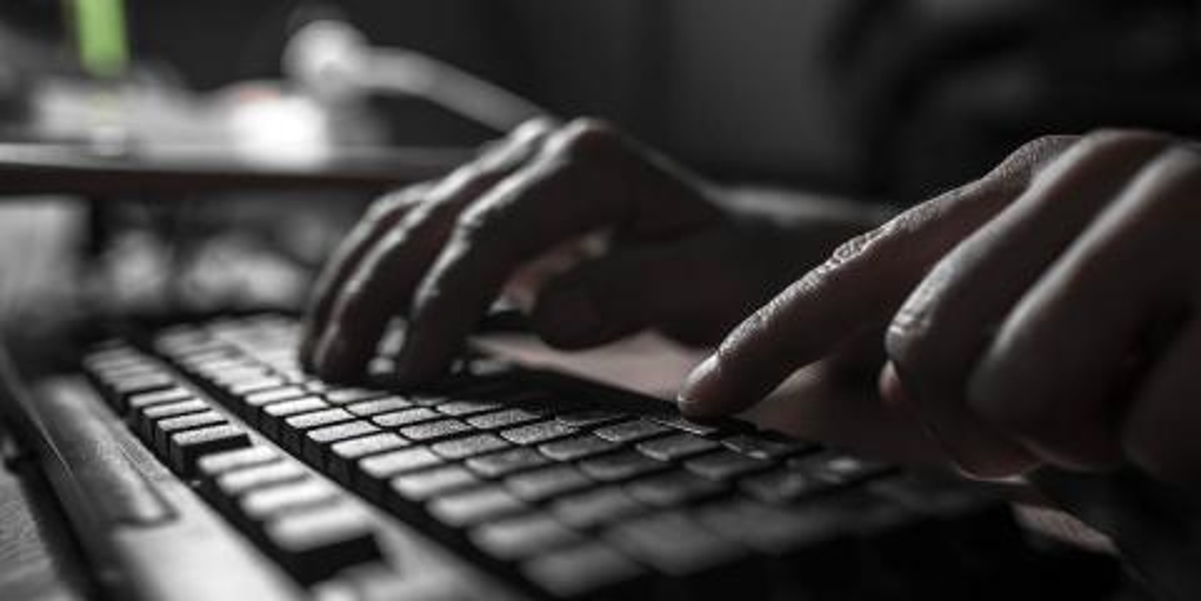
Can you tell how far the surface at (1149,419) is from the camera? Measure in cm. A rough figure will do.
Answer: approx. 23 centimeters
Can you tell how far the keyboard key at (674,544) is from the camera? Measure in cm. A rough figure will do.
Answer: approx. 20 centimeters
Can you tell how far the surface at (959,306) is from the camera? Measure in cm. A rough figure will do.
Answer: approx. 24 centimeters
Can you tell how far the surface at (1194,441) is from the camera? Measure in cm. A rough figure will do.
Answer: approx. 23 centimeters
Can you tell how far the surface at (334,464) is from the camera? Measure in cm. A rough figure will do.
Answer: approx. 24 centimeters
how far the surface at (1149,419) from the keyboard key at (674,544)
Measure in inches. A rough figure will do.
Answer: approx. 3 inches
